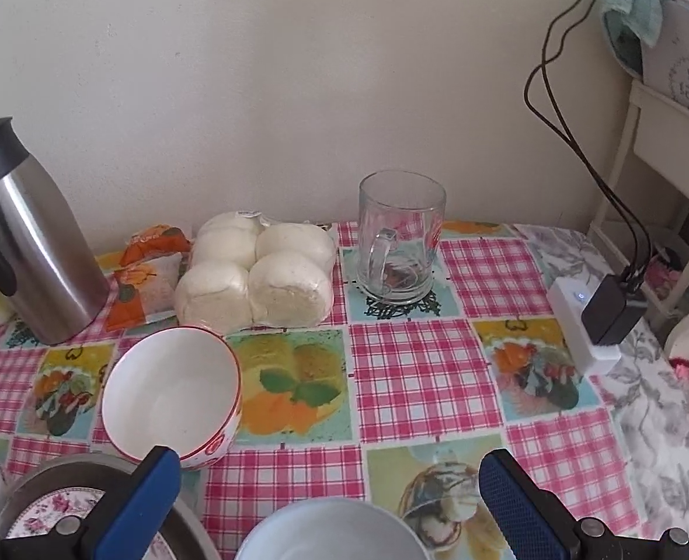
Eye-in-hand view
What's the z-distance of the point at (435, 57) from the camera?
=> Roughly 14.8 in.
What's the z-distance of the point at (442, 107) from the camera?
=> Roughly 16.6 in.
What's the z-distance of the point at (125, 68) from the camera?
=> Roughly 12.9 in.
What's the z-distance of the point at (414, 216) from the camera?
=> Roughly 11.8 in.
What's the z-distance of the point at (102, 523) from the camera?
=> Roughly 2.1 in.
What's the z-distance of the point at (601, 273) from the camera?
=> Roughly 16.7 in.
